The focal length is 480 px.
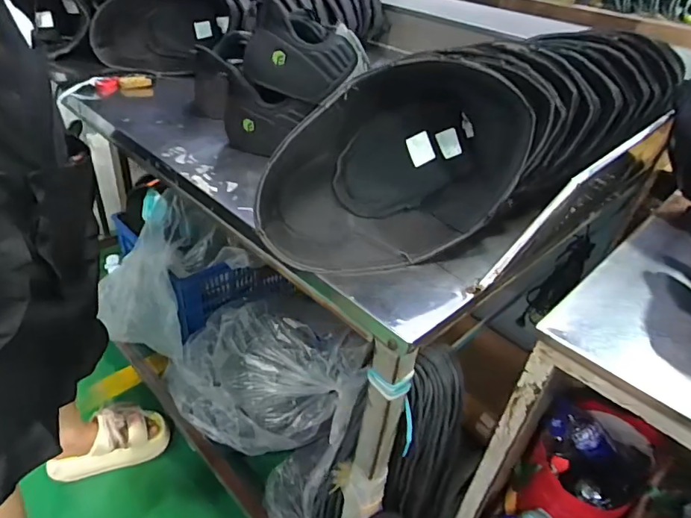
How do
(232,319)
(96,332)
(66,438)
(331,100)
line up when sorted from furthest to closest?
(232,319), (66,438), (96,332), (331,100)

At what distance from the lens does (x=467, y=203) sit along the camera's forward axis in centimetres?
51.7

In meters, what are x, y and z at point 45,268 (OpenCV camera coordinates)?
(-0.359, 0.011, 0.575)

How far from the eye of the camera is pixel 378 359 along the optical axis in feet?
1.48

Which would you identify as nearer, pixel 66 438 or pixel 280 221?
pixel 280 221

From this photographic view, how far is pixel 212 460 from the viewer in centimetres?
111.2

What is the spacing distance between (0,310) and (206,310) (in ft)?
2.73

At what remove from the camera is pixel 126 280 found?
3.906 ft

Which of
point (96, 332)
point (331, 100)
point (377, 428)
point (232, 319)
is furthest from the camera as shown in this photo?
point (232, 319)

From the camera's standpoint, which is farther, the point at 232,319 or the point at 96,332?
the point at 232,319

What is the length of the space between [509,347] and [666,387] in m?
0.56

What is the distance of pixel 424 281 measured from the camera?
0.47 meters

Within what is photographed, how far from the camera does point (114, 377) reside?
132.6 cm

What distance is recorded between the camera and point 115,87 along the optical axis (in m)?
0.85

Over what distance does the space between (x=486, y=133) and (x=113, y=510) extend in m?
1.14

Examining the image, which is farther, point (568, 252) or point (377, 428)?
point (568, 252)

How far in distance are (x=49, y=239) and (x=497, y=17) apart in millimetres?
1009

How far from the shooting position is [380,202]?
522 mm

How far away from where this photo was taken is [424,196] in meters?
0.54

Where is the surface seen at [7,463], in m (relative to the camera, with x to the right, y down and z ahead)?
(-0.405, 0.245, 0.574)

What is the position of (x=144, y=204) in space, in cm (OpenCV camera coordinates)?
(-59.5, -16.0, 141.8)

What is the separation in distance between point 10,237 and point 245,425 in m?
0.71

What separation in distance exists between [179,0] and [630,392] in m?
0.99
